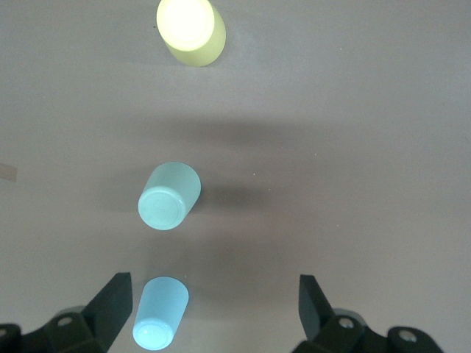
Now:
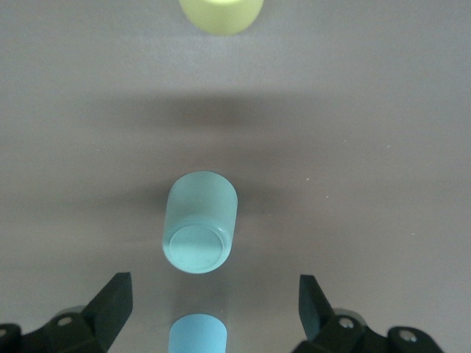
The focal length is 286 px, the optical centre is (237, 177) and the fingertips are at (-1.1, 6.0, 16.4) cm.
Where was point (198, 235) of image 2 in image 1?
[162, 200]
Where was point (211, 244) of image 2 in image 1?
[171, 208]
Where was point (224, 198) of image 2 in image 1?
[188, 180]
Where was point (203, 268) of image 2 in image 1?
[164, 225]
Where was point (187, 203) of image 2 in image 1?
[160, 179]
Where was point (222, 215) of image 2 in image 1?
[183, 191]
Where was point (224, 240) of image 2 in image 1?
[181, 208]
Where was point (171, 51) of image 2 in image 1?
[158, 74]
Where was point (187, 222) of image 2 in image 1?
[156, 190]
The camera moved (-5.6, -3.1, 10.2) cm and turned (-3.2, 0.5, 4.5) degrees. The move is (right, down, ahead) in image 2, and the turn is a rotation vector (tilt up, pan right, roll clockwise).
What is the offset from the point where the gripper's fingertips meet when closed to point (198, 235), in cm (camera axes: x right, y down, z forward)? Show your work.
In image 1: (162, 200)
Lens distortion: small
With the camera's turn undone = (162, 200) rotated by (3.2, -0.5, -4.5) degrees = (161, 190)
Shift in y = 190 - 235 = -45 px
Pixels from centre = 190 - 177 = 13 px
Depth = (focal length * move down - pixels from centre * move ahead) / shift = (286 * (-3.1) - 13 * 10.2) / (-45) = (-886.6 - 132.6) / (-45) = -1019.2 / (-45) = 22.6 cm
Right of the camera = (x - centre x) * depth / focal length = (198 - 237) * 22.6 / 286 = -3.1 cm
Down from the camera = (y - centre y) * depth / focal length = (235 - 177) * 22.6 / 286 = 4.6 cm
Offset = (right, down, depth) - fingertips = (-3.1, 4.6, 22.6) - (-1.1, 6.0, 16.4) = (-2.0, -1.4, 6.2) cm
Between the fingers? no
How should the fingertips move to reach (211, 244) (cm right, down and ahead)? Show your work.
In image 1: (171, 208)
Lens distortion: small
With the camera's turn undone = (171, 208) rotated by (3.2, -0.5, -4.5) degrees = (171, 197)
Shift in y = 197 - 244 = -47 px
Pixels from centre = 197 - 177 = 20 px
Depth = (focal length * move down - pixels from centre * move ahead) / shift = (286 * (-3.1) - 20 * 10.2) / (-47) = (-886.6 - 204) / (-47) = -1090.6 / (-47) = 23.2 cm
Right of the camera = (x - centre x) * depth / focal length = (211 - 237) * 23.2 / 286 = -2.1 cm
Down from the camera = (y - centre y) * depth / focal length = (244 - 177) * 23.2 / 286 = 5.4 cm
Offset = (right, down, depth) - fingertips = (-2.1, 5.4, 23.2) - (-1.1, 6.0, 16.4) = (-1.0, -0.6, 6.8) cm
Between the fingers? no
